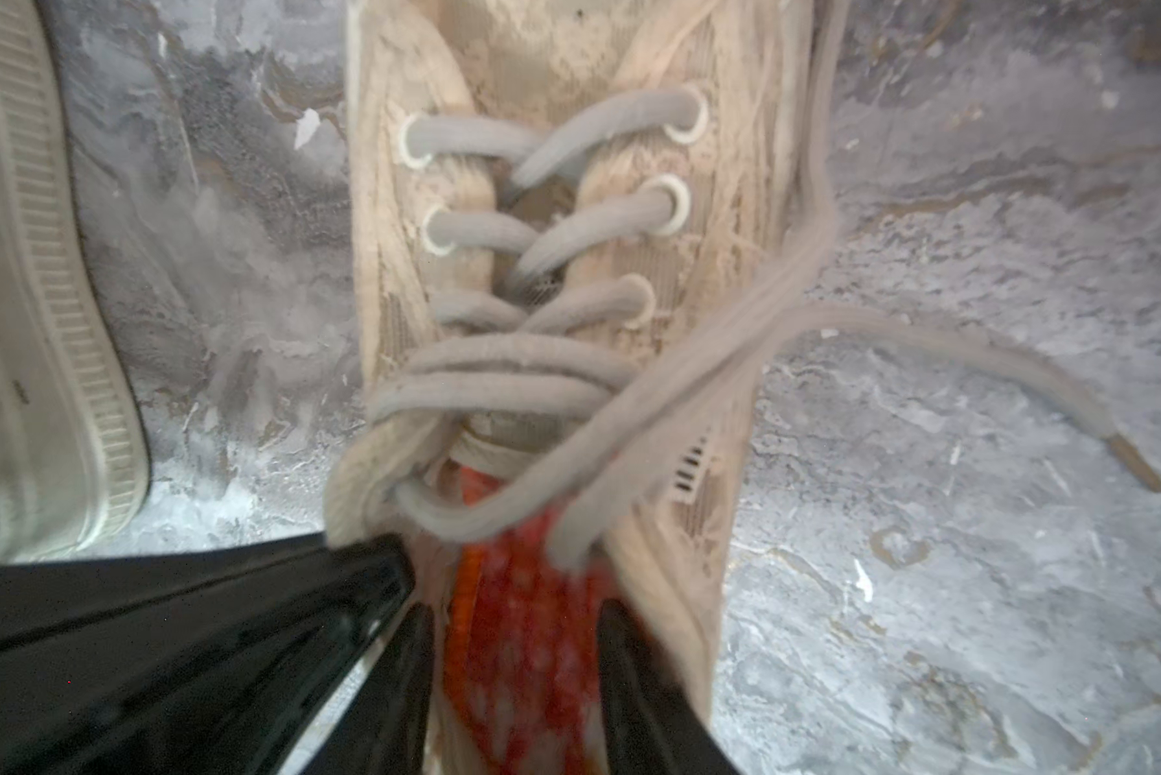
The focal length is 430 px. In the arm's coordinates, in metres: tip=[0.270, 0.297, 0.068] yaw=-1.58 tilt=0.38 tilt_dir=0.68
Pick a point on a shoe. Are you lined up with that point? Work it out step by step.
Shoe: at (33, 436)
Where the gripper would land: (522, 628)
Error right in the image ≈ -0.184 m
Error up in the image ≈ 0.019 m
Image right, in the arm's axes = (cos(yaw), sin(yaw)) = (cos(-1.58), sin(-1.58)) = (-0.009, -1.000)
Image up, in the arm's axes = (-sin(yaw), cos(yaw)) = (1.000, -0.009)
Move = error right × image right + error up × image up = -0.184 × (-0.009, -1.000) + 0.019 × (1.000, -0.009) = (0.021, 0.184) m
Goal = tip + move = (0.270, 0.297) + (0.021, 0.184) = (0.291, 0.481) m
Length of the move = √(0.021² + 0.184²) = 0.185 m
Lined up (within 0.02 m)? 0.185 ≥ 0.02, so no
